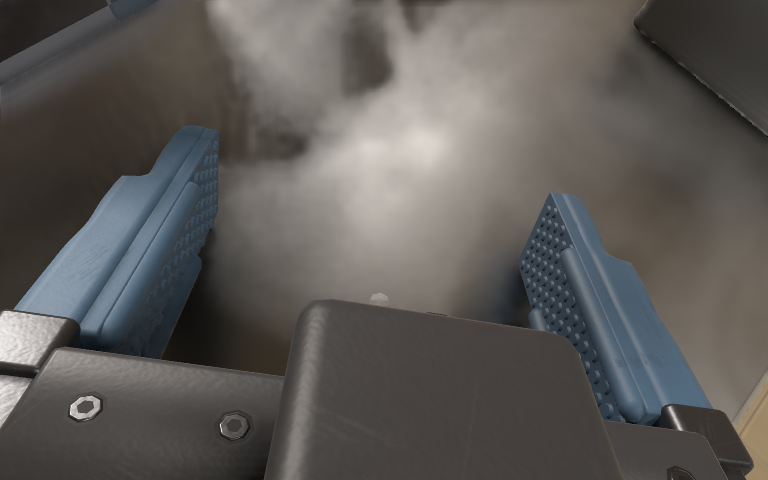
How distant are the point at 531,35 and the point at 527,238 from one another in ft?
0.285

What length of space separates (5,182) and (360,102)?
0.114 meters

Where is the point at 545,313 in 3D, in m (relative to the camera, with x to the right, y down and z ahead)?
(0.043, 0.020, 0.142)

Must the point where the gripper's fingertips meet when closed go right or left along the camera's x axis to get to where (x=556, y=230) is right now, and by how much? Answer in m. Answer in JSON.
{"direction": "right", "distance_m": 0.048}

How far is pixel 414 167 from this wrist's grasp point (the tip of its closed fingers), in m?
0.028

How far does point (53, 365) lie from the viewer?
0.068 meters

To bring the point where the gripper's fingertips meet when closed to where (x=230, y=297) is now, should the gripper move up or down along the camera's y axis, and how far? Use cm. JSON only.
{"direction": "down", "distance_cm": 2.9}

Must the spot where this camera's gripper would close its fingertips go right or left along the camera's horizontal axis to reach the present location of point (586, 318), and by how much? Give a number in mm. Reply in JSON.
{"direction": "right", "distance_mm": 45}

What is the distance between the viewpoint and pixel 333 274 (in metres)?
0.163

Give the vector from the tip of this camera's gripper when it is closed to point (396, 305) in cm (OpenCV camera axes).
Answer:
(0.5, 3.2, 0.5)

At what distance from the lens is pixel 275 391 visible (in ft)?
0.233

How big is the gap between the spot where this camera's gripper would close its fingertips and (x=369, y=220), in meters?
0.015

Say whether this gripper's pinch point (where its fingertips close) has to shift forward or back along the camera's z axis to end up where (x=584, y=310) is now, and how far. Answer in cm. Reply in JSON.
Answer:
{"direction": "back", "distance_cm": 4.0}

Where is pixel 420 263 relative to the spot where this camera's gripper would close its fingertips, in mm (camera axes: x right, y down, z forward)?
(13, 19, 10)

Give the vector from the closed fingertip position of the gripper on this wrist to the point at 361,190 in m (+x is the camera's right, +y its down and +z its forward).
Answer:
(-0.006, -0.005, 0.017)

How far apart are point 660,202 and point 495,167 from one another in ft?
0.200

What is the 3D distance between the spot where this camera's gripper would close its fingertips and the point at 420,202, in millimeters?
22

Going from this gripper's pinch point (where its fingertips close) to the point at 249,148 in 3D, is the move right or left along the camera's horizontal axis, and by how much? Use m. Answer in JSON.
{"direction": "left", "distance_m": 0.043}

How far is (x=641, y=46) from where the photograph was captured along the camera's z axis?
0.214 meters

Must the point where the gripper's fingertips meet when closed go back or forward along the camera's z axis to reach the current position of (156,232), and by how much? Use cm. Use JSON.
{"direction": "back", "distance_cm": 5.1}
